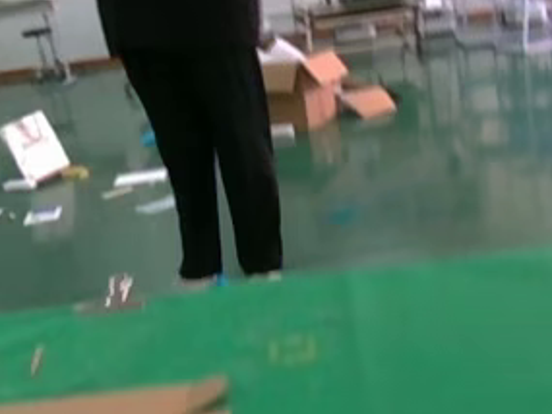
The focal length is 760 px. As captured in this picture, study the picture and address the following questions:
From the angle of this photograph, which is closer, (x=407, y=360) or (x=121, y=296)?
(x=407, y=360)

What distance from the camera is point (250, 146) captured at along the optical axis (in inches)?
82.27

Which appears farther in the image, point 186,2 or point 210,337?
point 186,2

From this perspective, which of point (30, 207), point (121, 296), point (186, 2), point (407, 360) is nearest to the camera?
point (407, 360)

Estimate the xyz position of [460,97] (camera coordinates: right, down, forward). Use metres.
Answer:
(1.163, -0.688, 4.766)

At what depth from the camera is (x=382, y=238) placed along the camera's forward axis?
9.257ft

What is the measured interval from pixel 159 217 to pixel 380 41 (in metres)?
3.72

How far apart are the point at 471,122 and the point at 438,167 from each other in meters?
0.79

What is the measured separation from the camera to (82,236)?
10.449 feet

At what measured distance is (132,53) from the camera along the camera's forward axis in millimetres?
2013

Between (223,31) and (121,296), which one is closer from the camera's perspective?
(121,296)

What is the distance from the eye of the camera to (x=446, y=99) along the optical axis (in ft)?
15.61

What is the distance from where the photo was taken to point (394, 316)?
0.69m

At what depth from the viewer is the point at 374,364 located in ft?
2.00

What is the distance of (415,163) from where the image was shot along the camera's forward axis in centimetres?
362.2

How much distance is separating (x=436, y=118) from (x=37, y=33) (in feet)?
11.99

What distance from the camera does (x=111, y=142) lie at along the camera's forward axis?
4695mm

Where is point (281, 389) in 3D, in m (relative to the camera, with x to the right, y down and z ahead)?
(0.005, 0.146, 0.598)

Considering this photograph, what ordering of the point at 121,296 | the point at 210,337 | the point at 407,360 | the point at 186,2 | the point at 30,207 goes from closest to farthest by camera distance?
the point at 407,360 < the point at 210,337 < the point at 121,296 < the point at 186,2 < the point at 30,207

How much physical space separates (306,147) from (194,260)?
6.147ft

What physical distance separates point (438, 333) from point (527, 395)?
12.0 cm

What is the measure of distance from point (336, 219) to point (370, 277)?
7.595 feet

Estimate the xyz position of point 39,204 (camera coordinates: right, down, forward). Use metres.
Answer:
(-1.112, -0.008, 3.715)
